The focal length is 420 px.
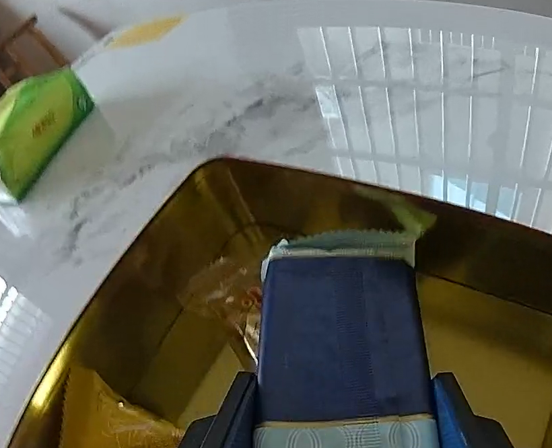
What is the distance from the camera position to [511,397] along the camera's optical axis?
0.122 meters

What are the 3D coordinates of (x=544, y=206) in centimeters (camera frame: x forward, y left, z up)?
(17.1, -12.9, 1.2)

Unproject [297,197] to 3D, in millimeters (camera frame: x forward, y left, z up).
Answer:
(165, -9, 11)

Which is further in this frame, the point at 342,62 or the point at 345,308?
the point at 342,62

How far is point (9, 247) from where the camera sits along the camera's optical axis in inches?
11.70

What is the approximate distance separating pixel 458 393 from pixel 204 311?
0.121m

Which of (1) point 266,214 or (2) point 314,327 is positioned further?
(1) point 266,214

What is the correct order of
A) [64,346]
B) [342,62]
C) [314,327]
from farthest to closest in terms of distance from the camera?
[342,62]
[64,346]
[314,327]

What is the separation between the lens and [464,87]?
247 mm

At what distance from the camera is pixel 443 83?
0.254 m

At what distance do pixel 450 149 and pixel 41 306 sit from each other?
26.8 cm

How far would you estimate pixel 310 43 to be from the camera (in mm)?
341

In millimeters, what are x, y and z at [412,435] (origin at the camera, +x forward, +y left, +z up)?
(88, -32, -52)

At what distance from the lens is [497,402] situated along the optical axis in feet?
0.402

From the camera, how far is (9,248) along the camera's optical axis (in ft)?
0.971

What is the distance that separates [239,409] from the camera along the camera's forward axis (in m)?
0.096

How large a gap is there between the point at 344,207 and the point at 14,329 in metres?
0.231

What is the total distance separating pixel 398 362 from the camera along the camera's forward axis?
103 millimetres

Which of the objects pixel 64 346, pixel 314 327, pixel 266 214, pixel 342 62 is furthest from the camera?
pixel 342 62

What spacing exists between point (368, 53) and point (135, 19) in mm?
1246

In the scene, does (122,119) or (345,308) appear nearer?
(345,308)

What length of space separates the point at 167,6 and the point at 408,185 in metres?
1.248

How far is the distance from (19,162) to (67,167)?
5.1 centimetres
